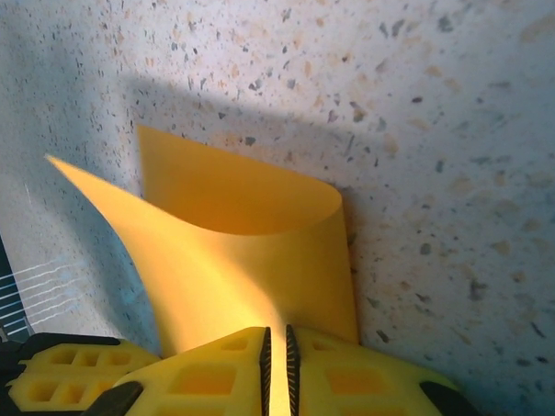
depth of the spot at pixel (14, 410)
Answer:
0.127 m
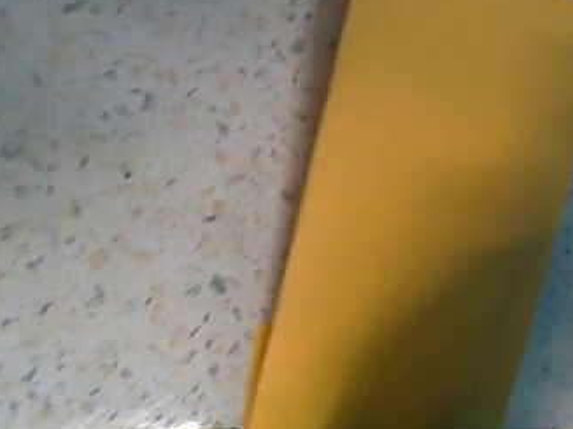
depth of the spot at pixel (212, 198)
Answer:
0.158 m
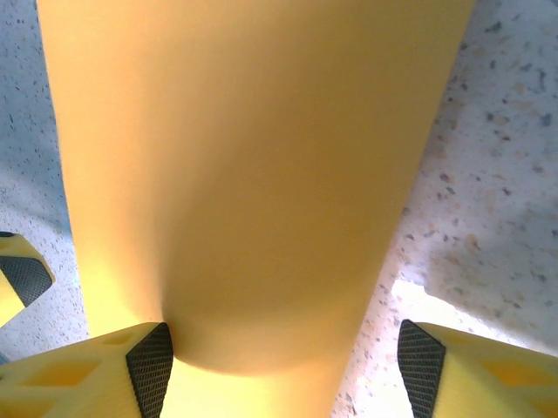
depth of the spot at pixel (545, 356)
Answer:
0.068 m
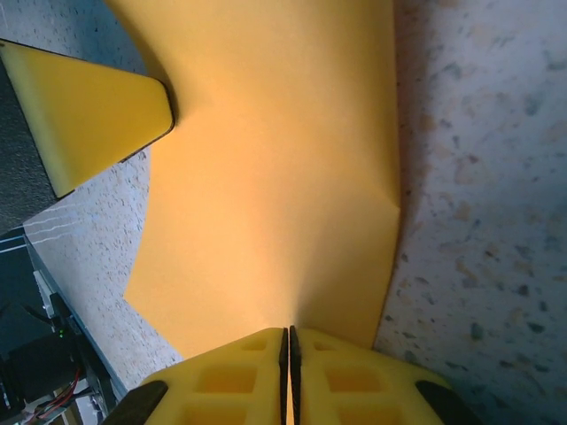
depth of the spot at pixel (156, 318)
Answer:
0.179 m
